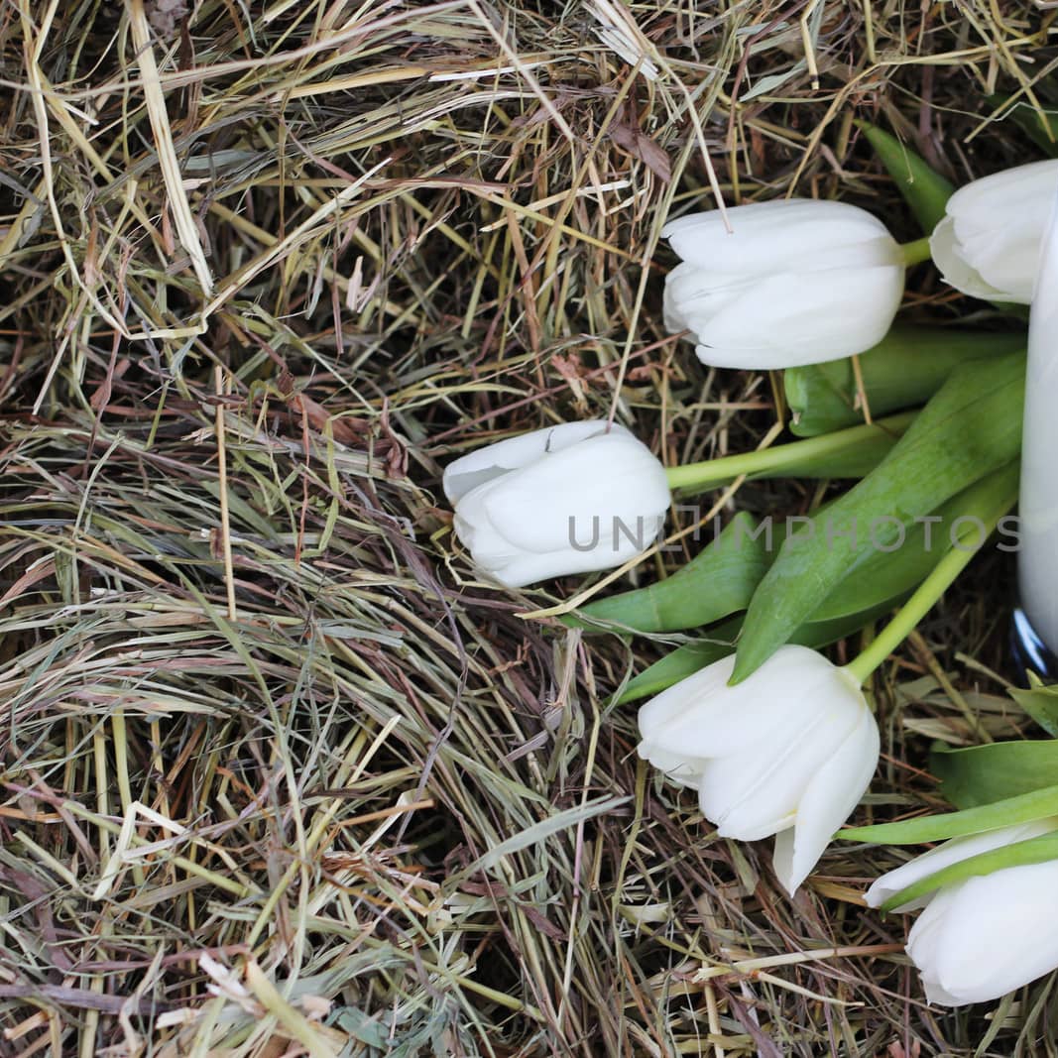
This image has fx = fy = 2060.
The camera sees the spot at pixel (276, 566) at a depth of 46.7 cm.
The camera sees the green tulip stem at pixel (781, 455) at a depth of 49.9 cm.
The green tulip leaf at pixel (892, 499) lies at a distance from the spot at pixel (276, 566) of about 14.1 cm.
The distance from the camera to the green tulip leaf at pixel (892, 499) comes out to 47.6 cm.
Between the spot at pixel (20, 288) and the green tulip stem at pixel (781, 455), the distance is 18.3 cm.
